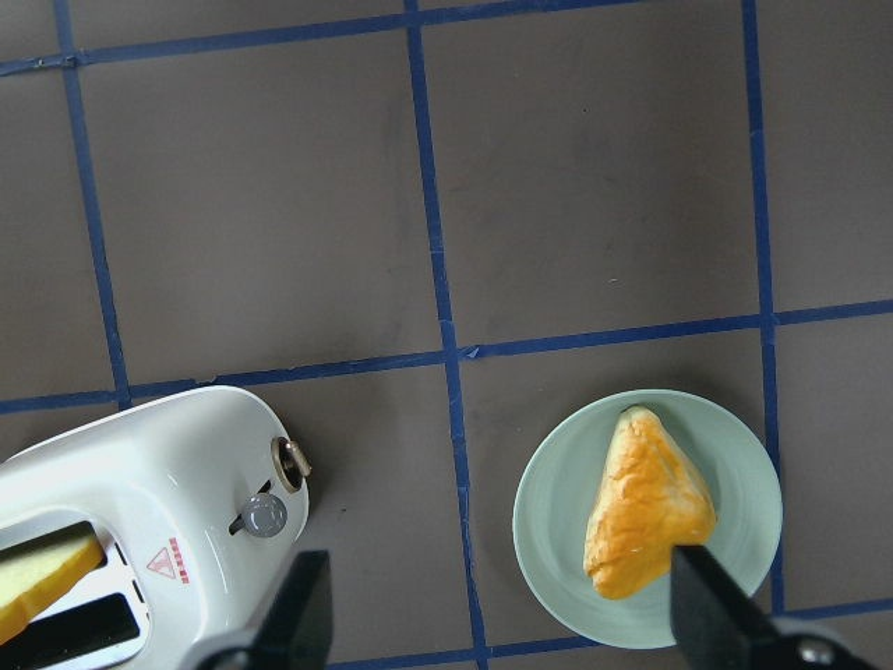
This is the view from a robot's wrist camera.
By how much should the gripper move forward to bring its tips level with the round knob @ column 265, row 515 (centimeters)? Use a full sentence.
The approach-axis offset between the TCP and the round knob @ column 265, row 515 is 18.1 cm.
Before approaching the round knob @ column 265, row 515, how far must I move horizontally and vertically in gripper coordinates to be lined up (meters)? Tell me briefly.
It's 0.110 m left and 0.059 m down.
